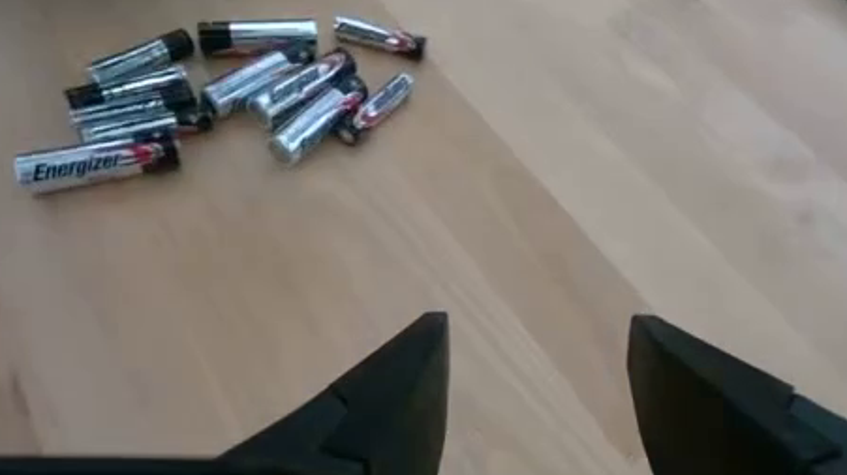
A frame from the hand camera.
Rotate the picture 90 degrees anticlockwise: which edge, bottom or top, is the shiny metallic battery at column 226, row 94 now closer to?
Answer:
bottom
Swiping the shiny metallic battery at column 226, row 94 toward the gripper: right or left, from the camera's view?
Answer:
right
A card covers exactly one half of the image, right or left. Which half must it be if the small battery at column 230, row 38 is hidden?
Answer:
left
